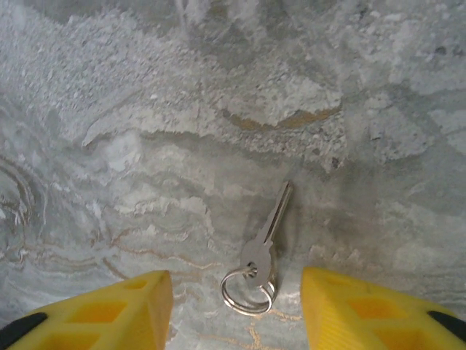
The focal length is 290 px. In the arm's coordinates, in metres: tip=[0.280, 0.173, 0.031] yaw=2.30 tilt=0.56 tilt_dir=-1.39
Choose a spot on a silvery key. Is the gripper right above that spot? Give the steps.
Silvery key: at (266, 237)
Spot straight below the gripper: (256, 263)
Gap right in the picture ≈ 0.004 m
Gap up in the picture ≈ 0.010 m
Picture right, in the arm's axes = (cos(yaw), sin(yaw)) = (cos(2.30), sin(2.30)) = (-0.666, 0.746)
Picture up, in the arm's axes = (-sin(yaw), cos(yaw)) = (-0.746, -0.666)
Move = gap right · picture right + gap up · picture up = 0.004 · (-0.666, 0.746) + 0.010 · (-0.746, -0.666) = (-0.010, -0.004) m
New position = tip + move = (0.280, 0.173) + (-0.010, -0.004) = (0.270, 0.169) m
Distance to move = √((-0.010)² + (-0.004)²) = 0.011 m
Lined up (within 0.02 m)? 0.011 < 0.02, so yes
